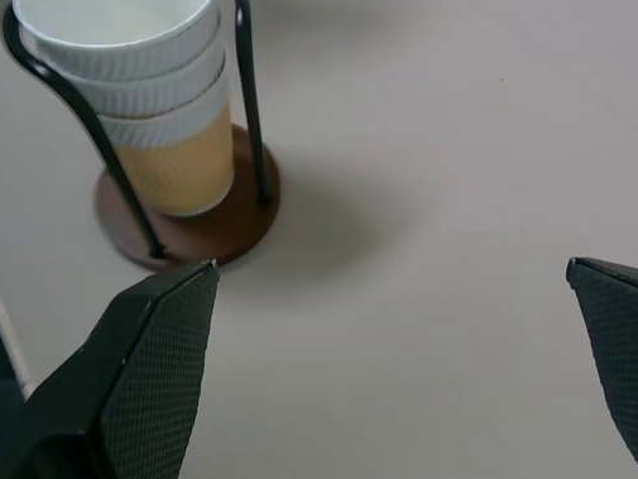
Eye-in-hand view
**Question:** The spot at (202, 133) — depth? No need to be exact. Tell me briefly.
**Answer:** The depth is 22 centimetres.

**Question:** The spot at (86, 354) — depth? No need to be exact. Tell me briefly.
**Answer:** The depth is 7 centimetres.

**Question:** The spot at (632, 397) — depth? No need to be exact. Tell me briefly.
**Answer:** The depth is 8 centimetres.

**Question:** The spot at (346, 225) — depth? No need to be exact. Tell me briefly.
**Answer:** The depth is 29 centimetres.

**Question:** The spot at (613, 340) — depth? No need to be exact. Tell me briefly.
**Answer:** The depth is 9 centimetres.

**Question:** The spot at (76, 209) — depth? No need to be exact. Tell me briefly.
**Answer:** The depth is 29 centimetres.

**Question:** does the spot at (281, 164) sit further than 54 centimetres away from the lens
Write 1 for yes and 0 for no.
**Answer:** 0

**Question:** If you measured straight from the spot at (86, 354) to the spot at (202, 133) with a ruler, what would you get? No need to be exact. Tell me briefly.
**Answer:** I get 17 centimetres.

